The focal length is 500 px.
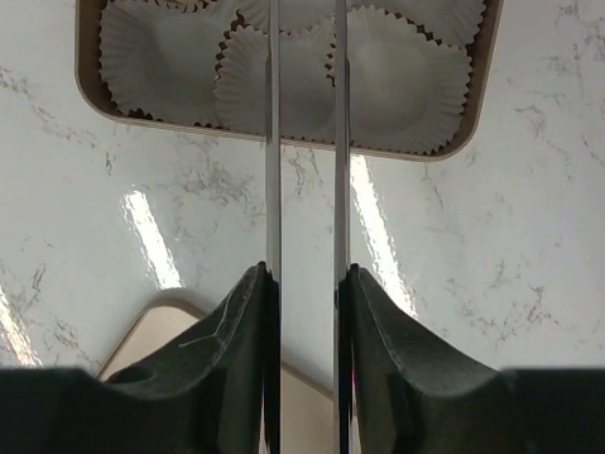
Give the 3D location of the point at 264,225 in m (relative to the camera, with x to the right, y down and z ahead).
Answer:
(-0.022, -0.001, 0.294)

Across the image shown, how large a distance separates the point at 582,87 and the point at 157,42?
0.236 meters

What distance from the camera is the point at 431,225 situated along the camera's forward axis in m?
0.292

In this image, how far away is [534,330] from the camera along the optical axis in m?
0.309

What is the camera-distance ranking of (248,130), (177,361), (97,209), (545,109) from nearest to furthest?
(177,361) < (248,130) < (545,109) < (97,209)

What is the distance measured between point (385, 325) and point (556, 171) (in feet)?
0.758

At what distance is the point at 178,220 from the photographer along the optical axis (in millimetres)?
295

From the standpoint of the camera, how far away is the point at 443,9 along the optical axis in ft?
0.819

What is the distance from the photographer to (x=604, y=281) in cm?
29.9

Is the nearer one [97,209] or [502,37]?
[502,37]

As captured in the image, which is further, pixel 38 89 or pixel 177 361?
pixel 38 89

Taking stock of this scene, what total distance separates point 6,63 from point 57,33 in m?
0.034

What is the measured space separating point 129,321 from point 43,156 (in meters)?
0.112

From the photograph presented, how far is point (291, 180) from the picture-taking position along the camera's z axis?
0.287 m

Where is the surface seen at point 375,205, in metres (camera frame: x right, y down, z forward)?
(0.043, -0.013, 0.290)

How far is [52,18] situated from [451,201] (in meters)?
0.246

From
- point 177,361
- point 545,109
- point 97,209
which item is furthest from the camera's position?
point 97,209

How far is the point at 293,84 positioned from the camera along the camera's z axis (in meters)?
0.264

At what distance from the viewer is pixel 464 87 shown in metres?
0.243

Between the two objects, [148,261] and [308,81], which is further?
[148,261]

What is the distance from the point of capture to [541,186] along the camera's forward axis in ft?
0.934

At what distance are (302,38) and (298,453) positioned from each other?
0.262 meters

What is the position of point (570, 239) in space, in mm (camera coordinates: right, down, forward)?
(162, 8, 293)
